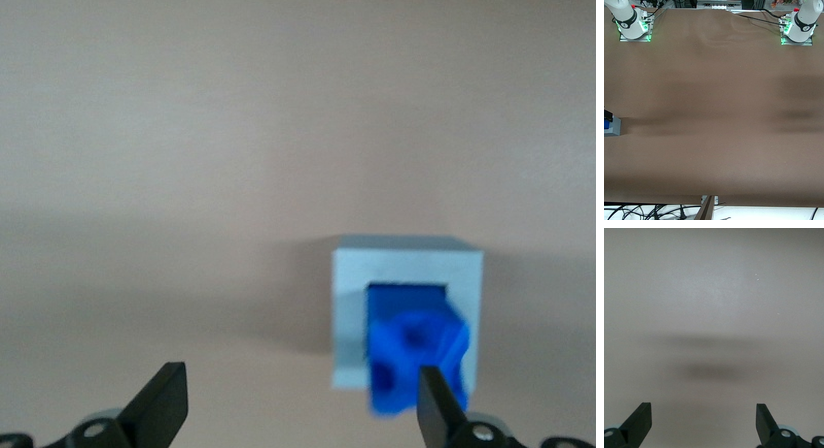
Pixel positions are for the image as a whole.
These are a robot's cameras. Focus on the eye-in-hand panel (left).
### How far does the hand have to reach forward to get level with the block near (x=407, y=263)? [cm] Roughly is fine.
roughly 9 centimeters

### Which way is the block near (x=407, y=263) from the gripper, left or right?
right

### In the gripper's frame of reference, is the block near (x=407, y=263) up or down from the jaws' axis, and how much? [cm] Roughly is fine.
2 centimeters up

